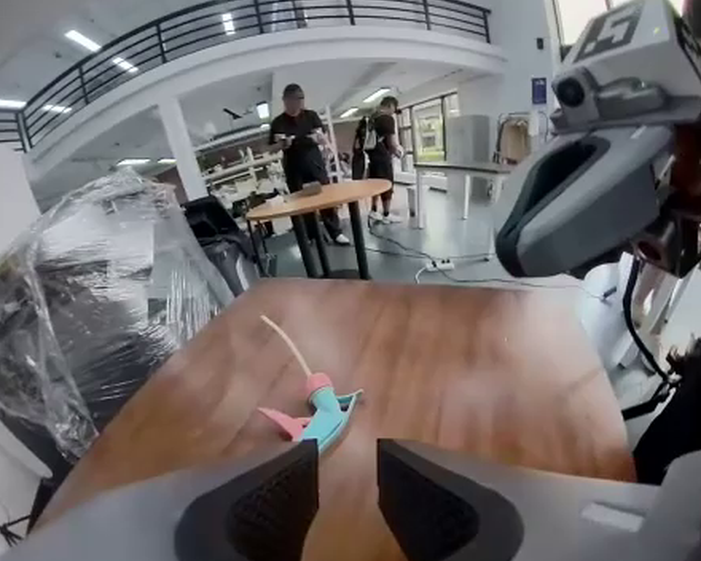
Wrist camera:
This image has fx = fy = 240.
### From the camera, how far is point column 394, row 498?
I'd say 78 millimeters.

### What depth does the camera see point column 287, row 290 at?
Roughly 452 millimeters from the viewpoint.

### what depth is point column 258, row 321 at
Approximately 374 millimeters.

### what is distance of point column 142, row 338 to the camera
It's 373 millimeters away.

### How far into the scene is point column 379, row 215, counting from the camera?
Close to 3277 millimeters.

### Does the camera see point column 394, row 474 from a shorter distance than point column 328, row 227?
Yes.

